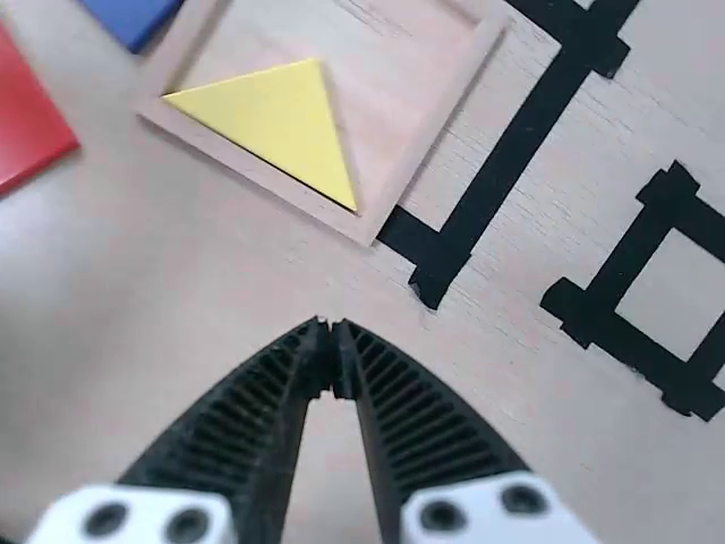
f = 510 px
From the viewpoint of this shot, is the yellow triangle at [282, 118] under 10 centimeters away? Nope.
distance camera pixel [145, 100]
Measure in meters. 0.223 meters.
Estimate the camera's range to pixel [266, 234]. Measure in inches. 9.4 inches.
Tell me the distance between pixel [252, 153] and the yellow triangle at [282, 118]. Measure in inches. 0.8 inches.
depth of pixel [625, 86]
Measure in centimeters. 24.4 centimeters.
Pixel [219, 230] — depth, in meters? 0.236 meters.
